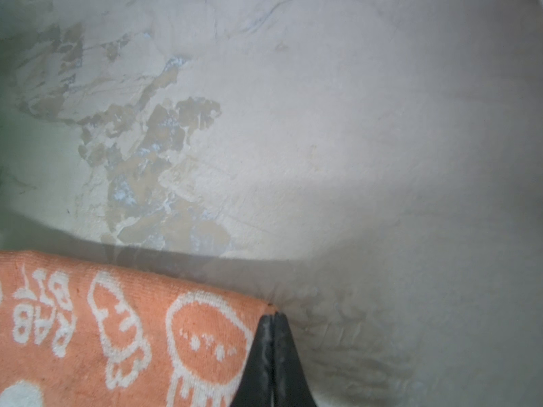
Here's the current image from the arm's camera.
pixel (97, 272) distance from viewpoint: 136 millimetres
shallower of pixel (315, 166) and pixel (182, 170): pixel (315, 166)
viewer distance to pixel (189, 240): 142 millimetres
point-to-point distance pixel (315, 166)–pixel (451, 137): 68 millimetres
